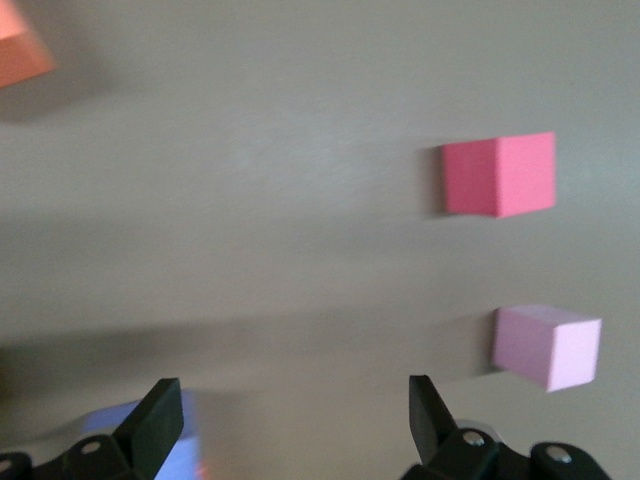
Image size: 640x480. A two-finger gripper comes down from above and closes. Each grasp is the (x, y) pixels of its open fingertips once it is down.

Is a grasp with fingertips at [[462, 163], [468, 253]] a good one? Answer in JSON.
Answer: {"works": false, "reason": "finger_hits_object"}

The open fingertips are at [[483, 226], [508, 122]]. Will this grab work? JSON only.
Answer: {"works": true}

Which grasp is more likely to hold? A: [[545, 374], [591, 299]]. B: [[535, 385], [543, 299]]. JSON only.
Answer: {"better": "B", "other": "slips"}

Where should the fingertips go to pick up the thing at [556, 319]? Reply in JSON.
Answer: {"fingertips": [[520, 382], [564, 300]]}

